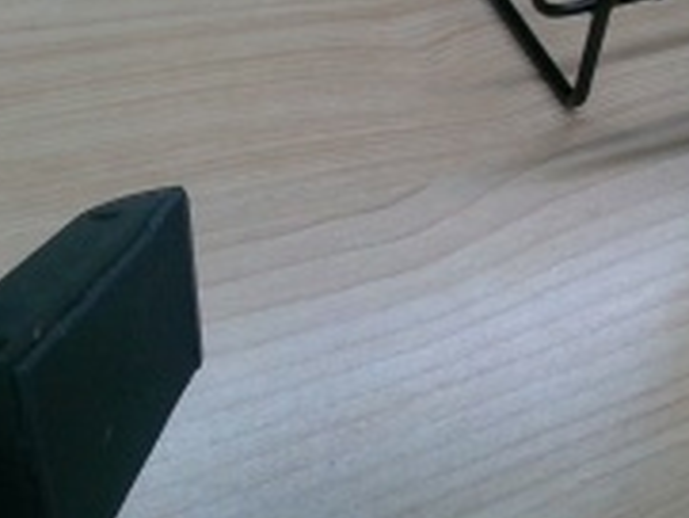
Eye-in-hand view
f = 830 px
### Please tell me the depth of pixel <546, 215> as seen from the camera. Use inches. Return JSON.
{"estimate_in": 7.8}

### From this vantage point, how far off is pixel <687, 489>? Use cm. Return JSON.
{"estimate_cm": 15.9}

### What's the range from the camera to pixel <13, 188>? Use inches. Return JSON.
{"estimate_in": 7.9}

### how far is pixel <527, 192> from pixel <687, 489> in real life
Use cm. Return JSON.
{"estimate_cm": 7.8}

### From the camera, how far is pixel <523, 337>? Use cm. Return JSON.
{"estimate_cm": 17.9}

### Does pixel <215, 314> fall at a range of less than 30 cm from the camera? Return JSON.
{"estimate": true}

